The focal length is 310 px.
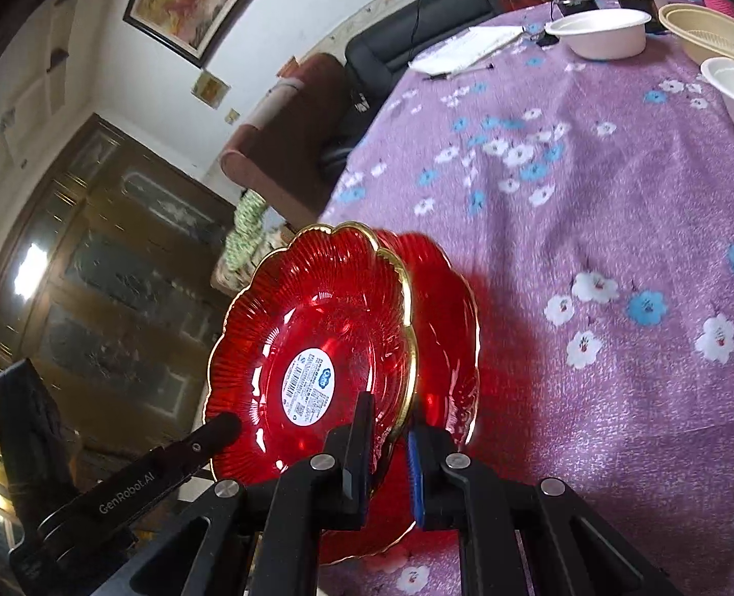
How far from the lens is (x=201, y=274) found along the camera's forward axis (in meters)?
2.857

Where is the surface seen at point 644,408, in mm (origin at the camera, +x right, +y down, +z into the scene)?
(111, 42, 83)

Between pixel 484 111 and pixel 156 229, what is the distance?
316.9 cm

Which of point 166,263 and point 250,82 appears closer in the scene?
point 250,82

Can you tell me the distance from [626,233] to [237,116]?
2.702 metres

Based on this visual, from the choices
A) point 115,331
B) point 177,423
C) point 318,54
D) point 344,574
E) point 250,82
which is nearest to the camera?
point 344,574

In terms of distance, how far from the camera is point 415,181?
28.4 centimetres

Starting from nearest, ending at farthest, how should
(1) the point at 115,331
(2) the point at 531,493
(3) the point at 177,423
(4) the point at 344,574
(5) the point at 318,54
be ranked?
(2) the point at 531,493, (4) the point at 344,574, (5) the point at 318,54, (1) the point at 115,331, (3) the point at 177,423

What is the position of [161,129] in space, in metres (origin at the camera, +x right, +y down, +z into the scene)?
(-2.012, -1.671, 2.253)

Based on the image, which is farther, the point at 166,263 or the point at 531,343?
the point at 166,263

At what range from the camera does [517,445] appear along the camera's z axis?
116 mm

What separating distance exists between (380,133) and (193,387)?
9.874 ft

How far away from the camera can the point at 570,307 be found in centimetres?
13.1

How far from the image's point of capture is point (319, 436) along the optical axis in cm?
14.8

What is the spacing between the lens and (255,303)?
0.654 feet

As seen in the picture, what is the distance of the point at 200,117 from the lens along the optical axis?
2101 mm

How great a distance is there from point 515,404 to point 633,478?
68 millimetres

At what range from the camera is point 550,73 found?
0.231 metres

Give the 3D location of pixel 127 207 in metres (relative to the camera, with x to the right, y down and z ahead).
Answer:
(-2.311, -0.917, 2.286)

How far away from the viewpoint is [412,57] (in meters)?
1.151

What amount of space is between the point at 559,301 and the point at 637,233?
6.4 cm

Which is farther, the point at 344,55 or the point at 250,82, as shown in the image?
the point at 250,82

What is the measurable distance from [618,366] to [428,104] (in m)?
0.394
